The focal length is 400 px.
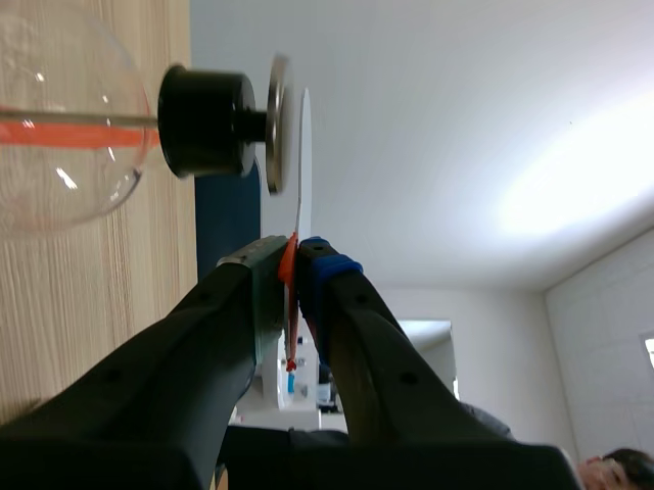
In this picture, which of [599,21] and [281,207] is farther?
[281,207]

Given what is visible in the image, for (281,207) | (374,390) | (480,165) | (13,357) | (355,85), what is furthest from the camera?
(281,207)

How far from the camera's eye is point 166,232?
17.10 inches

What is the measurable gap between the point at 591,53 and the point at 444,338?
2.136 metres

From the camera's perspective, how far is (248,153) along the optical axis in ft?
0.483

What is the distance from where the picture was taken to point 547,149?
5.007ft

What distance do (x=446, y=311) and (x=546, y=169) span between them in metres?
1.423

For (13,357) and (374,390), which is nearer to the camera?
(374,390)

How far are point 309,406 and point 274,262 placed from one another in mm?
2571

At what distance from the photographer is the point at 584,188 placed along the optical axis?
5.695ft

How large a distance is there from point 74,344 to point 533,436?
2.854m

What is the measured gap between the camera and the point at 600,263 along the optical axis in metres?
2.342

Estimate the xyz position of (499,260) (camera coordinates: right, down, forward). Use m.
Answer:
(1.009, 0.112, 2.426)

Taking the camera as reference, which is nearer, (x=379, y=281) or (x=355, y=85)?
(x=355, y=85)

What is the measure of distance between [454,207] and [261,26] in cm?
122.4

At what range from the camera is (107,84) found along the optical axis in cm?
30.4

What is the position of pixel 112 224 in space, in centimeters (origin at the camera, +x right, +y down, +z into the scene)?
(-17.8, -1.5, 32.1)

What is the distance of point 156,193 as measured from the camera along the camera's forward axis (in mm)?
406

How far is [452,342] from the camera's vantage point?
8.962 ft

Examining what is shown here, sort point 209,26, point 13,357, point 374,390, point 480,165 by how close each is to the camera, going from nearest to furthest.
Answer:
point 374,390
point 13,357
point 209,26
point 480,165

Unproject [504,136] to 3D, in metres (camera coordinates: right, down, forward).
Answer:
(0.632, -0.393, 1.469)

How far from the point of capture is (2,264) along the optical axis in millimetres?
210

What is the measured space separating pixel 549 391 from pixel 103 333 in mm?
2905
